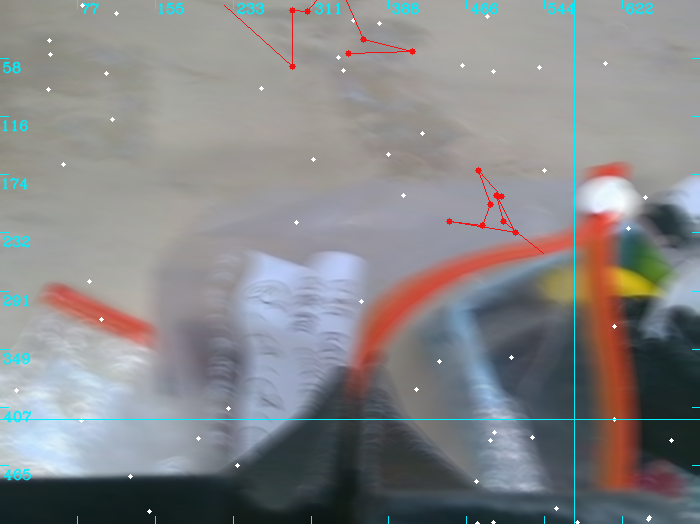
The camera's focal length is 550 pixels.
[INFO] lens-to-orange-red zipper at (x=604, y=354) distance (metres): 0.200
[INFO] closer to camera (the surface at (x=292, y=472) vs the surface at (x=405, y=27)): surface at (x=292, y=472)
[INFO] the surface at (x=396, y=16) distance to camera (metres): 0.441
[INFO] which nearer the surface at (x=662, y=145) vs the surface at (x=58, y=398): surface at (x=58, y=398)
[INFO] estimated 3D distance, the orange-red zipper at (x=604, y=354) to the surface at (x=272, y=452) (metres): 0.157
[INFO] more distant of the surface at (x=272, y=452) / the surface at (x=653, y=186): surface at (x=653, y=186)
